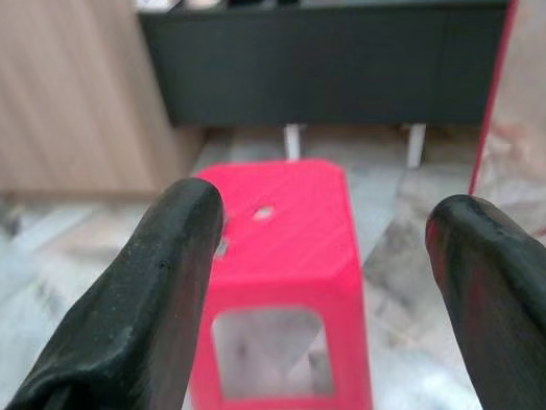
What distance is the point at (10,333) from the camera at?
Close to 1036 millimetres.
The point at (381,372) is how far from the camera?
The camera is 873 millimetres from the point at (381,372).
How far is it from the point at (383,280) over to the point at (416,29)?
About 619 millimetres apart.
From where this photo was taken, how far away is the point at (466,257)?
Its depth is about 82 millimetres.
